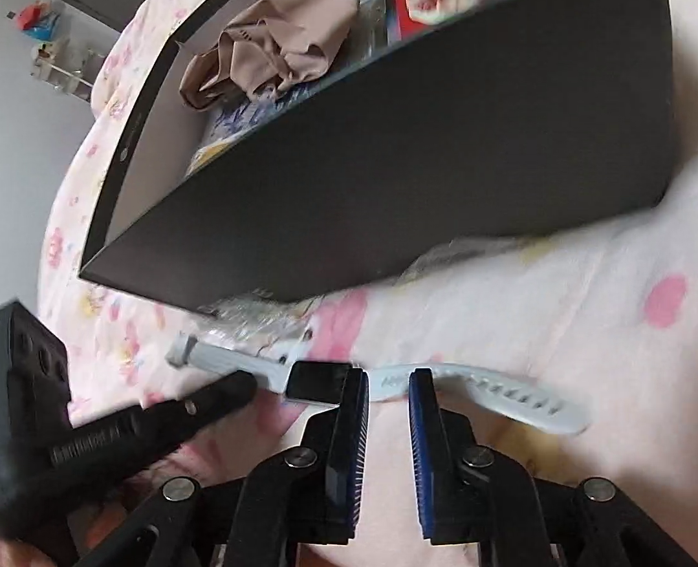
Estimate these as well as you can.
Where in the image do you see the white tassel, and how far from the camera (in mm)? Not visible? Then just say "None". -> None
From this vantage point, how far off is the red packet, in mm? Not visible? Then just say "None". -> Estimated at 167 mm.
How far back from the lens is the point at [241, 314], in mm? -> About 248 mm from the camera.
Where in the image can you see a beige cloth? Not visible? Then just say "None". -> [276, 41]
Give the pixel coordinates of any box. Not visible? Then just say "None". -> [392, 171]
